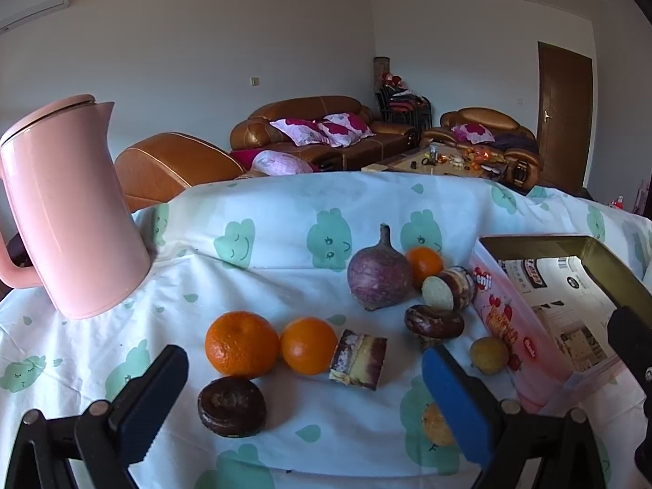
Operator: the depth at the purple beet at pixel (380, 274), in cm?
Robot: ~19.8 centimetres
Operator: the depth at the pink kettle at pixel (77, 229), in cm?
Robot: ~20.5 centimetres
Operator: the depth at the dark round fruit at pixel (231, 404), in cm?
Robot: ~13.7 centimetres
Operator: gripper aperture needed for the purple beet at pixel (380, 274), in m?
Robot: ~0.048 metres
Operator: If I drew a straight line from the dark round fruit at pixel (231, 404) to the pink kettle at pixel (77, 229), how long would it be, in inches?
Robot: ~8.7 inches
